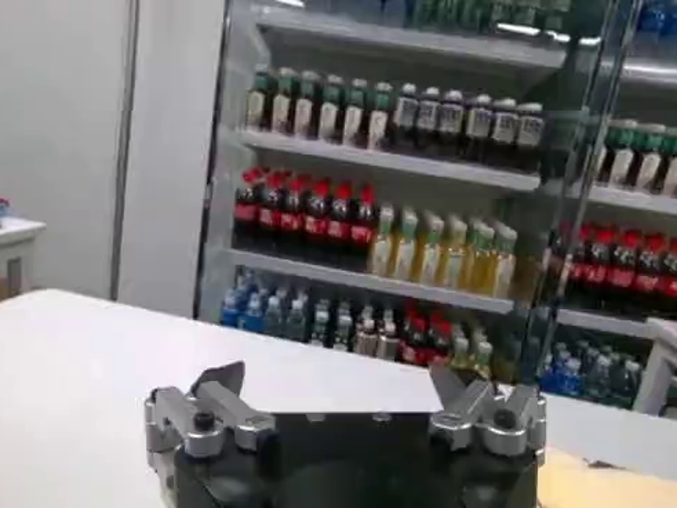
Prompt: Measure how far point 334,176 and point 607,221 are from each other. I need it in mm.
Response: 946 millimeters

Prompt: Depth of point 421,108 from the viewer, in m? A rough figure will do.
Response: 1.34 meters

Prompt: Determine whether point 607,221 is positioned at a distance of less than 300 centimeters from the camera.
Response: Yep

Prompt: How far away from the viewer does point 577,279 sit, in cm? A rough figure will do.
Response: 136 centimeters

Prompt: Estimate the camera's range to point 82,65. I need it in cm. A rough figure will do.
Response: 195 centimeters

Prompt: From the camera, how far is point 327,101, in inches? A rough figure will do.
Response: 54 inches

